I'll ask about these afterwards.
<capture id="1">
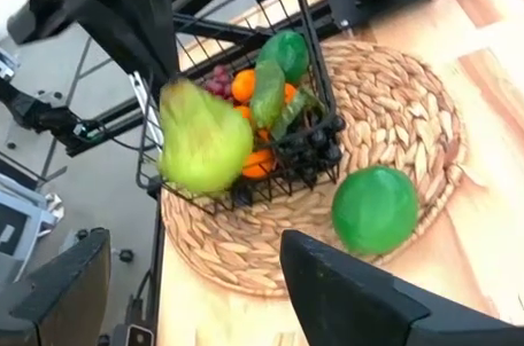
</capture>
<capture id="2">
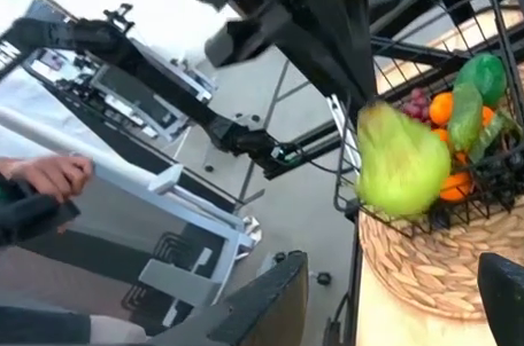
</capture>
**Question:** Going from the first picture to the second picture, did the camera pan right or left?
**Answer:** left

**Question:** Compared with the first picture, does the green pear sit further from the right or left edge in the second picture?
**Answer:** left

